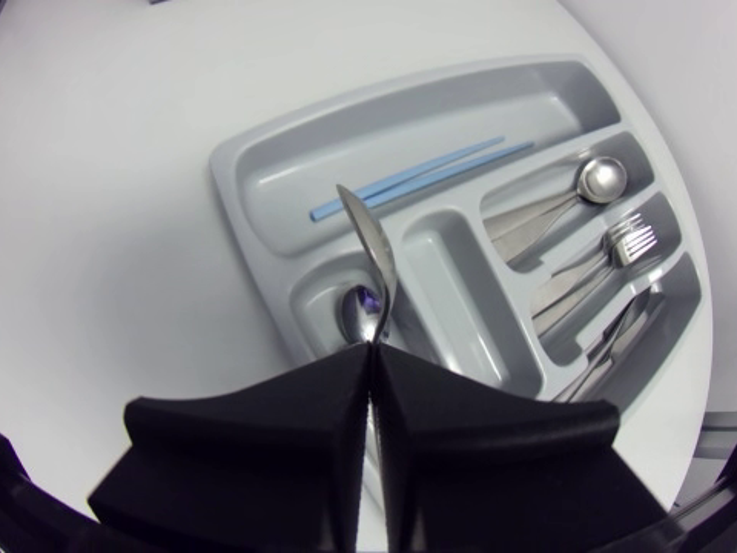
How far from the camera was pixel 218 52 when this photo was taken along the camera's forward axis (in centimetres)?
22.7

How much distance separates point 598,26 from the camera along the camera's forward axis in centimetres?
36.9

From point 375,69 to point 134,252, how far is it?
0.231 m

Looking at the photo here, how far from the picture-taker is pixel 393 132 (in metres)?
0.241

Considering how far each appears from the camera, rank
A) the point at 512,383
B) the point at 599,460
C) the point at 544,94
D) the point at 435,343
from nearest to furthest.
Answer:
the point at 599,460, the point at 435,343, the point at 512,383, the point at 544,94

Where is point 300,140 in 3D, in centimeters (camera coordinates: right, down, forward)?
(-4.3, -8.4, 20.1)

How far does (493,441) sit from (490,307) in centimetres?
17.5

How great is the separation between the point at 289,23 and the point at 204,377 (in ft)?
0.963

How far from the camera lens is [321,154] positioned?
0.223m

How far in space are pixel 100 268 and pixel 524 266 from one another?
0.899ft

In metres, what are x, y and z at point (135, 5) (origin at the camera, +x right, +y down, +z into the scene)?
(-0.250, -0.280, 0.219)

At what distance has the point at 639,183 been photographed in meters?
0.252

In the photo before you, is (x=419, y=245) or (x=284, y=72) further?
(x=284, y=72)

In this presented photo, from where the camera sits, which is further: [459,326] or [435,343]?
[459,326]

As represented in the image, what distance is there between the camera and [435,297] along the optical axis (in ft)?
0.697

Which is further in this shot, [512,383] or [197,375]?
[512,383]

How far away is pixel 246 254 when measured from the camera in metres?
0.173

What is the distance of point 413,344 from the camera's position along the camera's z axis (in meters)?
0.197

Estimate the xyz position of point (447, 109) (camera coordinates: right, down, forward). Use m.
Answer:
(0.063, -0.132, 0.250)

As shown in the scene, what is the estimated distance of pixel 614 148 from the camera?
261 millimetres

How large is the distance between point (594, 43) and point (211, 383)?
65.7 cm

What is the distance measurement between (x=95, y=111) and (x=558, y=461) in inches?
13.05

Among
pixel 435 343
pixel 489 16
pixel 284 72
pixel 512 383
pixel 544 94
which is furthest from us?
pixel 489 16
